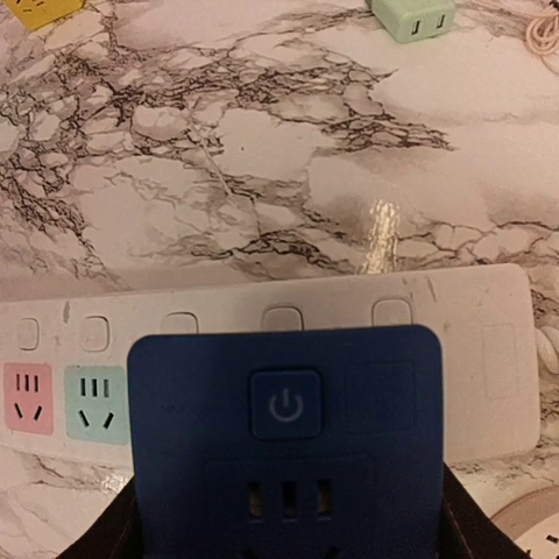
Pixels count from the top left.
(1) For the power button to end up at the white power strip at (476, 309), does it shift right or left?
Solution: right
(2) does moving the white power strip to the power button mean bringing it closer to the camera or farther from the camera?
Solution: closer
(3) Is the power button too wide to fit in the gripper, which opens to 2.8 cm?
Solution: no
